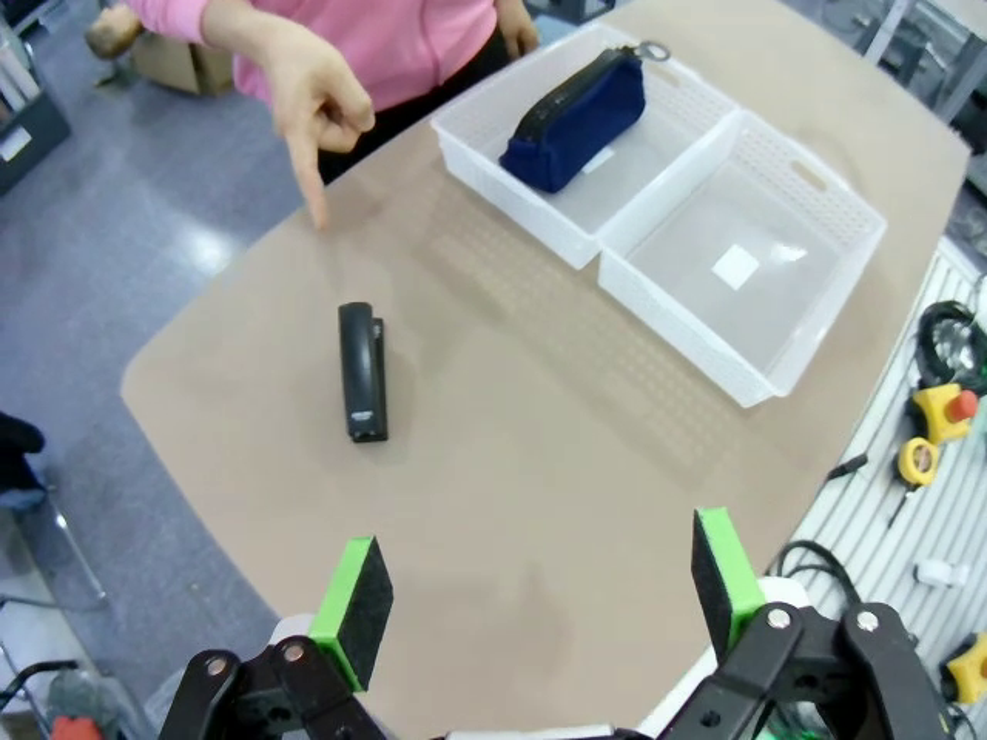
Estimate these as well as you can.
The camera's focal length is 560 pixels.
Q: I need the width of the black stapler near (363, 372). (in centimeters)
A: 3.7 cm.
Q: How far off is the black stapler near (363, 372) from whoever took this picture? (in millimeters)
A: 460 mm.
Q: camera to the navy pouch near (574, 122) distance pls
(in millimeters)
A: 543 mm.
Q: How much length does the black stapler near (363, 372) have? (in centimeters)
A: 11.9 cm.
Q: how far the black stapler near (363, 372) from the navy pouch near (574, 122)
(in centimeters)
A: 33.8 cm.
